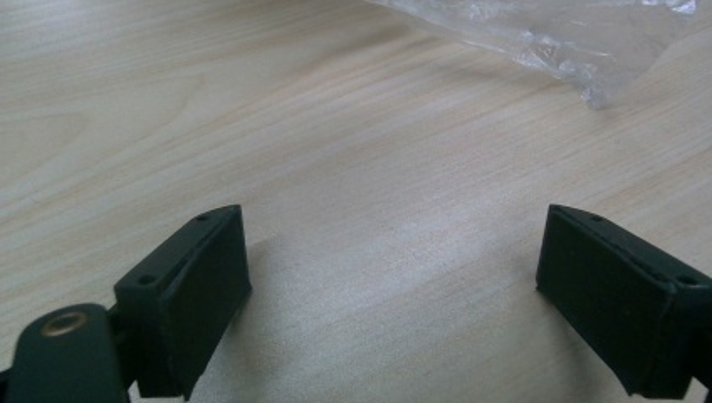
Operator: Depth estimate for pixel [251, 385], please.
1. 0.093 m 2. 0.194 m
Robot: 1
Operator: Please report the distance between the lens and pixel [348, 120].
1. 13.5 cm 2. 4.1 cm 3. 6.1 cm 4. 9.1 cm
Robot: 1
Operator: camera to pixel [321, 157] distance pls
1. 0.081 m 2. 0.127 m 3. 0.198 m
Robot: 2
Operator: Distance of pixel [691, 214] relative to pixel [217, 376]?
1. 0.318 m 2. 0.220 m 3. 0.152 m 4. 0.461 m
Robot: 3
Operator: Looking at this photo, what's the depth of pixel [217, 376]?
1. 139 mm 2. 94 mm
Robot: 2
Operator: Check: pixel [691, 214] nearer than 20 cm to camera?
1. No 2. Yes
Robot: 2
